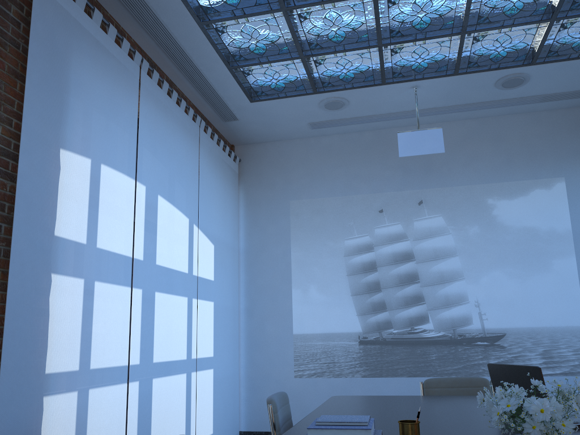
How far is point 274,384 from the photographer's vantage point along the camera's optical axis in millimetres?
6482

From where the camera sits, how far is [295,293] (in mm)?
6650

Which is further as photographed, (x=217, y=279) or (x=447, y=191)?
(x=447, y=191)

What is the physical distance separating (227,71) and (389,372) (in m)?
3.99

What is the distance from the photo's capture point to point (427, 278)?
6299 millimetres

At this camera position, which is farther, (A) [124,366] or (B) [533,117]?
(B) [533,117]

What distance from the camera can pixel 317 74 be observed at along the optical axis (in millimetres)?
5383

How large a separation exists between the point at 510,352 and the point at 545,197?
6.33ft

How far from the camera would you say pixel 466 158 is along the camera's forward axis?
647 cm

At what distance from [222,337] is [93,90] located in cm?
331

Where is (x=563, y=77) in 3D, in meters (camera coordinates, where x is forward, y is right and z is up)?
(5.54, 3.02, 1.77)

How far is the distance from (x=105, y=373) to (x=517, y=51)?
15.9 feet

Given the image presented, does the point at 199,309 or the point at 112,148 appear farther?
the point at 199,309

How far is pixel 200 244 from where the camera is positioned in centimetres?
559

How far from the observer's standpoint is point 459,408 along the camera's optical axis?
3011 millimetres

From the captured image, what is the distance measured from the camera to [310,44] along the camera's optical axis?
15.9 ft

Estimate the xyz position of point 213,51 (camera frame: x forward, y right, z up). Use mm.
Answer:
(4889, -748, 1809)

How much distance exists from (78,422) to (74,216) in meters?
1.39

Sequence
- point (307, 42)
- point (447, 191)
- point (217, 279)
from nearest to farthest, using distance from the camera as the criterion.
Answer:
point (307, 42) → point (217, 279) → point (447, 191)

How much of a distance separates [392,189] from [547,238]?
196 cm

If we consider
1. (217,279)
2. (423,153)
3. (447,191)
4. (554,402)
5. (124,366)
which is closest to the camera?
(554,402)

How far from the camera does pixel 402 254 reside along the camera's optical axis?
6.43 m

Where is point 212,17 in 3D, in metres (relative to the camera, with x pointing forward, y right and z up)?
(4.39, -0.68, 1.93)
